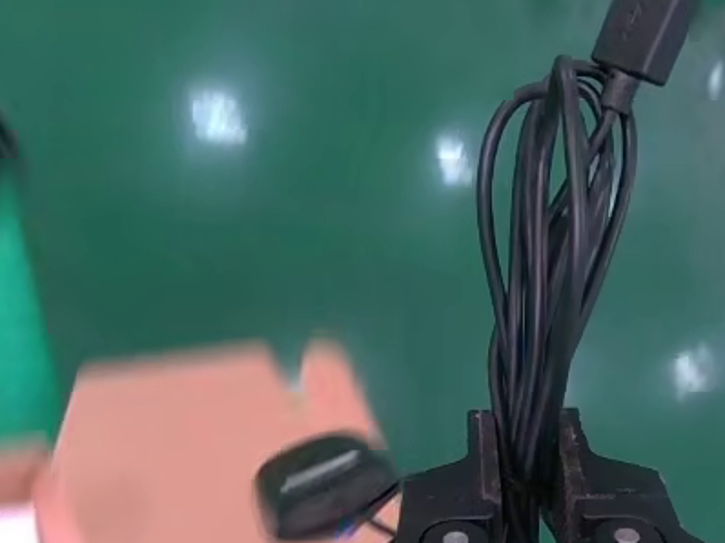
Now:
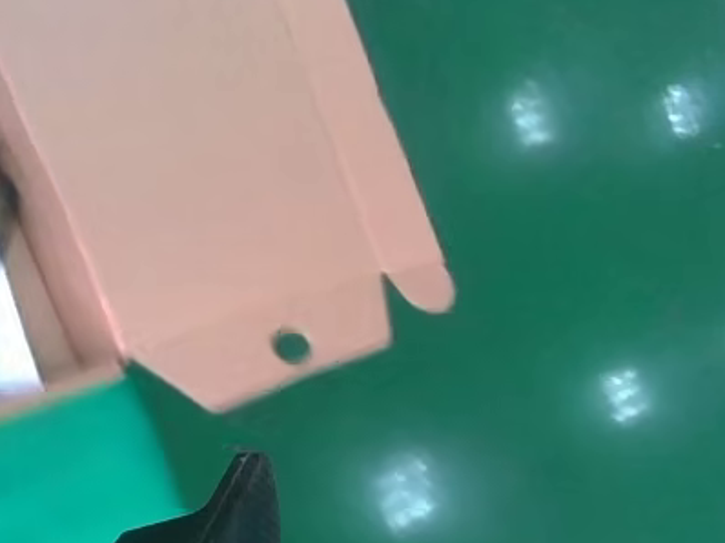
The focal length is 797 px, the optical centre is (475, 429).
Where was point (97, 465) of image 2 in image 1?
out of view
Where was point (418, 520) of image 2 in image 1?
out of view
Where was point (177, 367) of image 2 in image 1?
out of view
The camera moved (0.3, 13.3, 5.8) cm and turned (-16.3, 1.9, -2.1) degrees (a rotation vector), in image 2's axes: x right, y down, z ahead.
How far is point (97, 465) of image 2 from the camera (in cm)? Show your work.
Same point in image 1: out of view, so can't triangulate
Depth by eye ≈ 45.0 cm
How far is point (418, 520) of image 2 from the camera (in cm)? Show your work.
Same point in image 1: out of view, so can't triangulate
Depth by eye ≈ 60.0 cm
